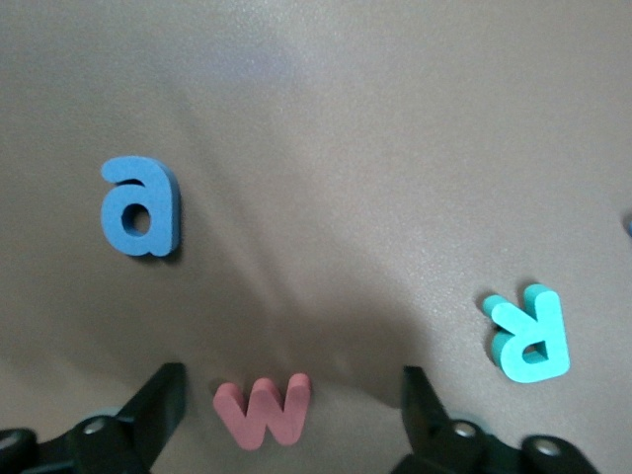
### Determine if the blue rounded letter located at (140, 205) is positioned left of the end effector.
yes

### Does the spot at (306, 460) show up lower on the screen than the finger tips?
yes

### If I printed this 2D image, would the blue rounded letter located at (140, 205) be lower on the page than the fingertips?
no

